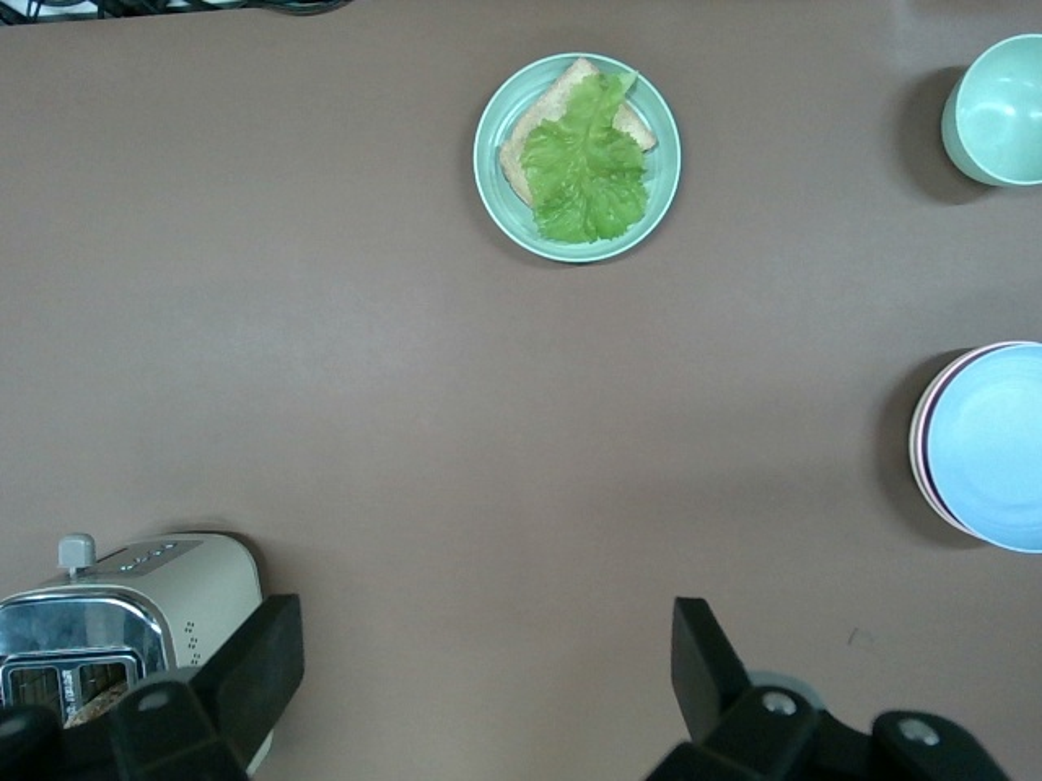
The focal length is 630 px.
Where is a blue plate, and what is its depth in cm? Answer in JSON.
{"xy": [985, 415], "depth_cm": 62.9}
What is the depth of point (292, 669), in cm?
14.7
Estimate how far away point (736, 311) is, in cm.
63.4
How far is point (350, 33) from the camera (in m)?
0.622
